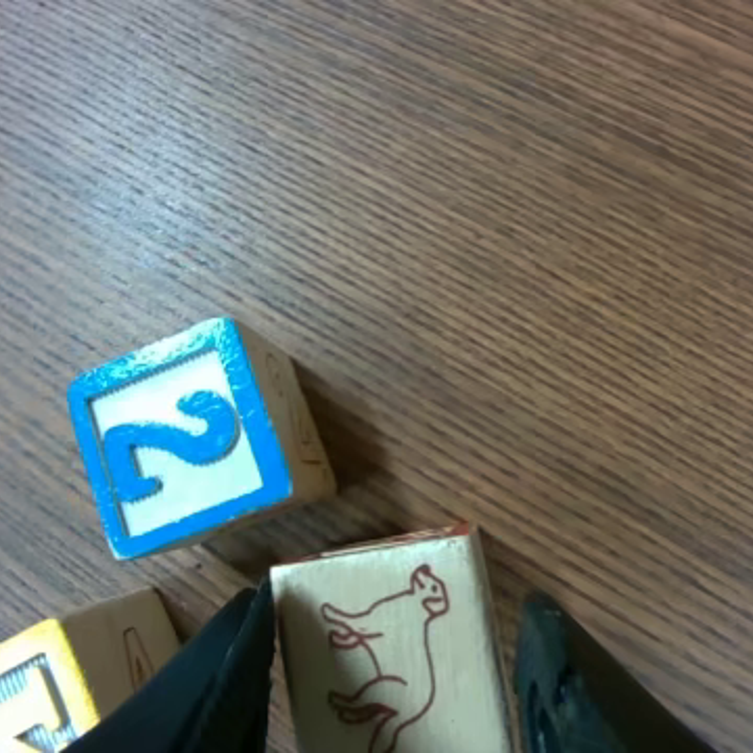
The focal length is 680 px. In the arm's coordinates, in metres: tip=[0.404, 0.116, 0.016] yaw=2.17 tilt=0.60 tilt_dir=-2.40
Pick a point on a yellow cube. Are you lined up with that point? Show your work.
Yellow cube: at (17, 701)
Where the gripper would land, going straight down: (393, 623)
Error right in the picture ≈ -0.055 m
Error up in the picture ≈ -0.012 m
Picture right, in the arm's axes = (cos(yaw), sin(yaw)) = (cos(2.17), sin(2.17)) = (-0.564, 0.826)
Picture up, in the arm's axes = (-sin(yaw), cos(yaw)) = (-0.826, -0.564)
Move = error right · picture right + error up · picture up = -0.055 · (-0.564, 0.826) + (-0.012) · (-0.826, -0.564) = (0.041, -0.039) m
Goal = tip + move = (0.404, 0.116) + (0.041, -0.039) = (0.445, 0.077) m
Distance to move = √(0.041² + (-0.039)²) = 0.057 m
Lined up (within 0.02 m)? 0.057 ≥ 0.02, so no
